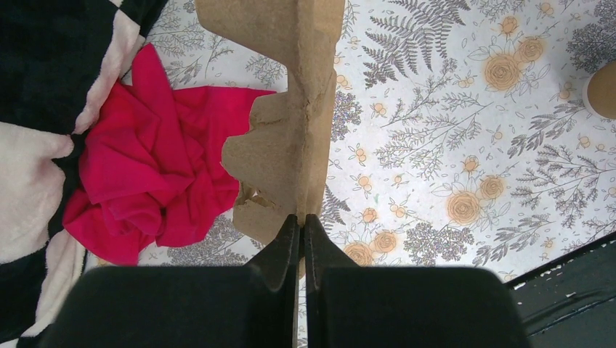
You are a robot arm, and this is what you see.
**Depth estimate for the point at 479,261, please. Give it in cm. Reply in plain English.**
Measured from the camera, the point at 479,261 is 38.9 centimeters away.

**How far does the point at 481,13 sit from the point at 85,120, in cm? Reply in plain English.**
A straight line from the point at 85,120 to the point at 481,13 would be 48.3 centimeters long.

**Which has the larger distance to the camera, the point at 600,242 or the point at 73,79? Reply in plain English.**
Comparing the point at 600,242 with the point at 73,79, the object at greater depth is the point at 600,242.

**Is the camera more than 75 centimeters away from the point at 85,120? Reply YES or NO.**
NO

